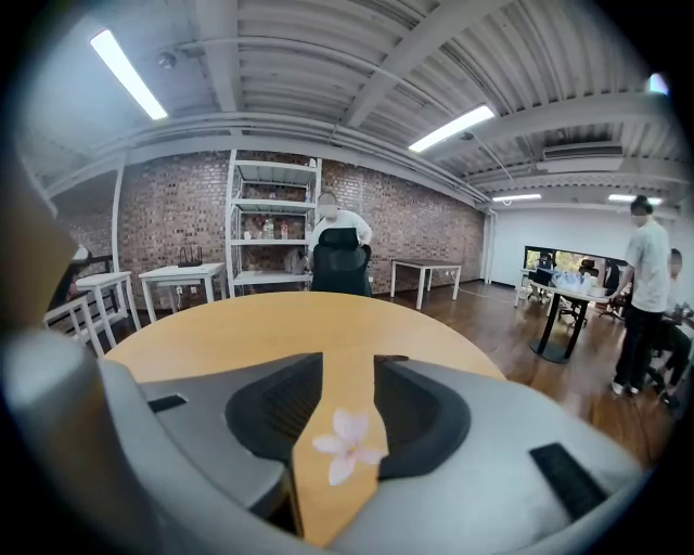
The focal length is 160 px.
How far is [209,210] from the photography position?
1.73 m

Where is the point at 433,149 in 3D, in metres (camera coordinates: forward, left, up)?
(2.357, -1.530, 2.256)

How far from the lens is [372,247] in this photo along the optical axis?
9.240 ft

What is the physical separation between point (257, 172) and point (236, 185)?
49.9 centimetres

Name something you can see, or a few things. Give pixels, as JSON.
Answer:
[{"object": "small pale pink blossom", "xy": [348, 442]}]

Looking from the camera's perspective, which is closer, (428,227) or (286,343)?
(286,343)

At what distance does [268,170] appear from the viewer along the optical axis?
1570mm

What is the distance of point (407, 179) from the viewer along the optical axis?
2.86 m

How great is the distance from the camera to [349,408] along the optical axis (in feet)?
0.71

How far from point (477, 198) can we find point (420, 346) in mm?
5271

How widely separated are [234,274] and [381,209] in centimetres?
255.8

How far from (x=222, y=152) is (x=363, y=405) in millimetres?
2968

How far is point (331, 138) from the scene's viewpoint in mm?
1928

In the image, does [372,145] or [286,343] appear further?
[372,145]

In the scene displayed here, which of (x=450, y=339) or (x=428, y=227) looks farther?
(x=428, y=227)

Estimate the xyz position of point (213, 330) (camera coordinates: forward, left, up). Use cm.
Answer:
(40.1, 41.6, -17.6)

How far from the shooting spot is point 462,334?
5.437 feet

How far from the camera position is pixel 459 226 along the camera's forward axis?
3797 millimetres
